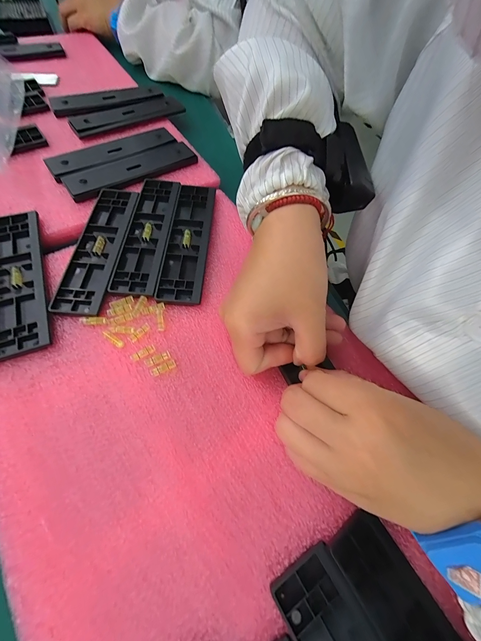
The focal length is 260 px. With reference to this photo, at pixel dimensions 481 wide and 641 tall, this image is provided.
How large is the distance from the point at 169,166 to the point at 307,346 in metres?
0.287

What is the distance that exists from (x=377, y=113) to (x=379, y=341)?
183mm

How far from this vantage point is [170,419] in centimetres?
19.7

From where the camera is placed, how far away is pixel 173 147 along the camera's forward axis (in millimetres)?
338

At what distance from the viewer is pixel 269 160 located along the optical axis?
7.31 inches

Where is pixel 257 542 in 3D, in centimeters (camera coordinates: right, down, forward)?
(1.1, 14.4, 16.7)

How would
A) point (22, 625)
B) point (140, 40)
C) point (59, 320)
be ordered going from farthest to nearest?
1. point (140, 40)
2. point (59, 320)
3. point (22, 625)

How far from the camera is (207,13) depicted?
15.50 inches

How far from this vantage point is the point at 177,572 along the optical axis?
0.519 ft

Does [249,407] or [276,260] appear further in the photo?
[249,407]

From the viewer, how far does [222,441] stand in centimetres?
19.2

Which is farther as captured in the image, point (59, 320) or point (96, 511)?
point (59, 320)

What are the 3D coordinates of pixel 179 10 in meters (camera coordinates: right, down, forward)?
(-0.097, -0.494, 0.410)

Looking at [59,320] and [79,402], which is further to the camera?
[59,320]

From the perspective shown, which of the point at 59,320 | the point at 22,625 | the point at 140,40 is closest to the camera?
the point at 22,625

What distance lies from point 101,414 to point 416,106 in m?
0.309

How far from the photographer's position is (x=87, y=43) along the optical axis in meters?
0.487

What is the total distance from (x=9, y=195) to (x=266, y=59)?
296 millimetres

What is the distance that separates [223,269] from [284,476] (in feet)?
0.622

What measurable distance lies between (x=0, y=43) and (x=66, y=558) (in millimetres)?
739

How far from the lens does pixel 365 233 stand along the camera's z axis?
0.258 m

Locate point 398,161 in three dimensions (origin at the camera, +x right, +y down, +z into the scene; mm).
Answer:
(118, -119, 194)

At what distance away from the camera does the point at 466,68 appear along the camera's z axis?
14.3cm
